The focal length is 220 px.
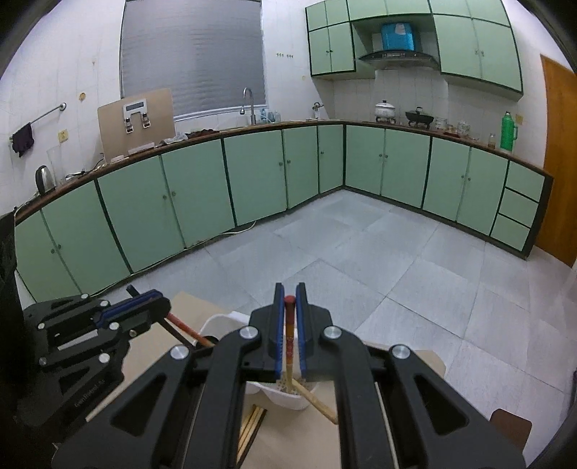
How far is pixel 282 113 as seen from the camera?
7.055 feet

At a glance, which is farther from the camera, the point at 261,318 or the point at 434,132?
the point at 434,132

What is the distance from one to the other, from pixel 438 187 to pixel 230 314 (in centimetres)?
198.6

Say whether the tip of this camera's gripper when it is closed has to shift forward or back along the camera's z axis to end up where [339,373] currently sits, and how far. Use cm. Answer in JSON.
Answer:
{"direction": "back", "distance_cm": 6.6}

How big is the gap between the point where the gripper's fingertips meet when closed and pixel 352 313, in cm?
97.9

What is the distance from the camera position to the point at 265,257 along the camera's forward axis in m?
1.427

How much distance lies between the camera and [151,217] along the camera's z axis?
3.975 feet

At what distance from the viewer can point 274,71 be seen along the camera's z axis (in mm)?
1863

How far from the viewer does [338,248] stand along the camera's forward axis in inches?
57.84

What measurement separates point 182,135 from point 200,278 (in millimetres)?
954

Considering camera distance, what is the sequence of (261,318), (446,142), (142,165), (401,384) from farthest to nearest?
(446,142), (142,165), (261,318), (401,384)

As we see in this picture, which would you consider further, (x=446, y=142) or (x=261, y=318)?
(x=446, y=142)

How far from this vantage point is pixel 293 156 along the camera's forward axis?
1765mm

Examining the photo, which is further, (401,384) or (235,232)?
(235,232)

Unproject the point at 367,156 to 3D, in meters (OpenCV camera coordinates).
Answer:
(0.786, -0.809, 2.041)

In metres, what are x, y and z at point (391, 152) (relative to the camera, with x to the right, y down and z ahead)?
(0.958, -0.786, 1.821)

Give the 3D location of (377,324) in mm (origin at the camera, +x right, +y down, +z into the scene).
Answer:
(412, 413, 919)

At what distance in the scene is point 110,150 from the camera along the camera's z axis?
101.2 cm

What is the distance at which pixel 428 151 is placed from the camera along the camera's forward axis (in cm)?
152.9

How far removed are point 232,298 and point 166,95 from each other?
1417 mm

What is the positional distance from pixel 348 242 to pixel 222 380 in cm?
151.5

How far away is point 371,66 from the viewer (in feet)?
5.960

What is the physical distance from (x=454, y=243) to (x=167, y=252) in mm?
2151

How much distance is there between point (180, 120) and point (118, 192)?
89.4 cm

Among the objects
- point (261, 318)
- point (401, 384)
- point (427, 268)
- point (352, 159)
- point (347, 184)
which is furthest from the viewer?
point (347, 184)

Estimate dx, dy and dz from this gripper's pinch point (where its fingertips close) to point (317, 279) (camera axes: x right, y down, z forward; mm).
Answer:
(158, 206, 1093)

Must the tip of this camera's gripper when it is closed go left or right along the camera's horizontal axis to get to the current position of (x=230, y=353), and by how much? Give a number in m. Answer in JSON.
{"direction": "left", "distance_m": 0.022}
